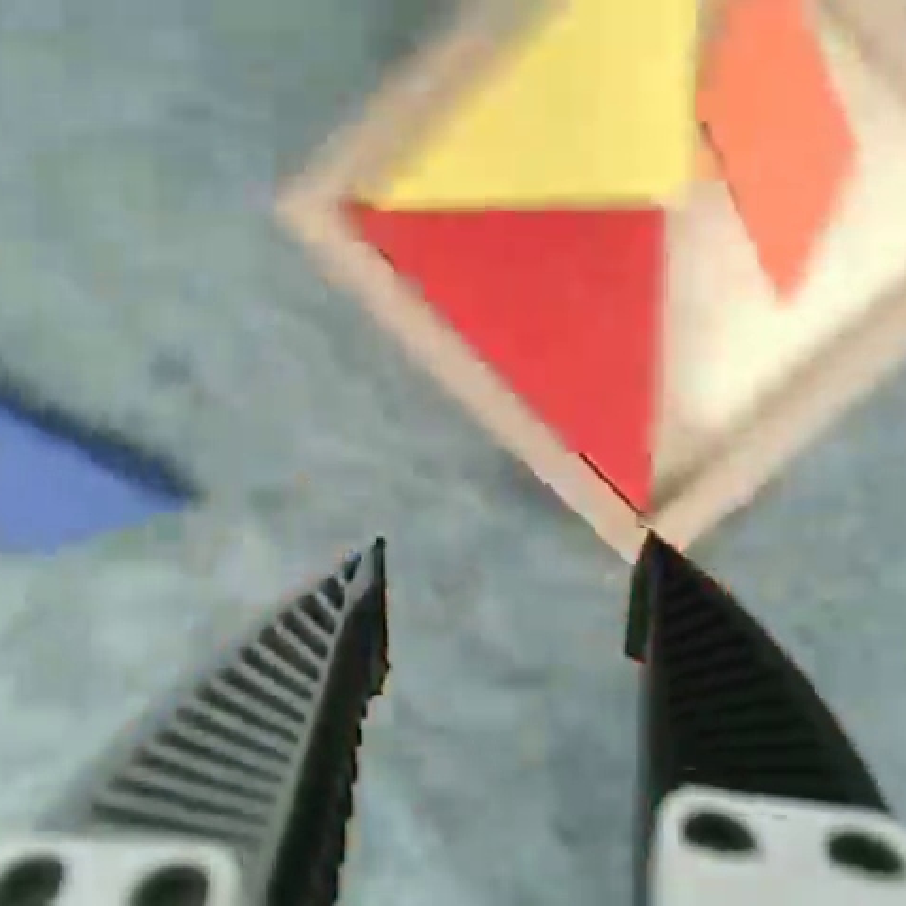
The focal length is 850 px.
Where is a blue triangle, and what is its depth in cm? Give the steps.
Pixel: (44, 474)
Edges: (0, 549), (68, 415)
Apparent size = √((68 - 0)² + (549 - 415)²) = 150 px
Real size ≈ 3.6 cm
Distance = focal length × real size / apparent size = 850 × 3.6 / 150 = 20.4 cm
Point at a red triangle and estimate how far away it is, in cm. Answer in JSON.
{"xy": [550, 301], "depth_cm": 18.6}
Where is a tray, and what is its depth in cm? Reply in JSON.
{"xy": [884, 352], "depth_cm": 19.0}
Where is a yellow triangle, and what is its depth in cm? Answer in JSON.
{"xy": [569, 125], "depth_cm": 18.0}
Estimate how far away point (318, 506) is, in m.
0.21
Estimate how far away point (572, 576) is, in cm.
21.1
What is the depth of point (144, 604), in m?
0.21
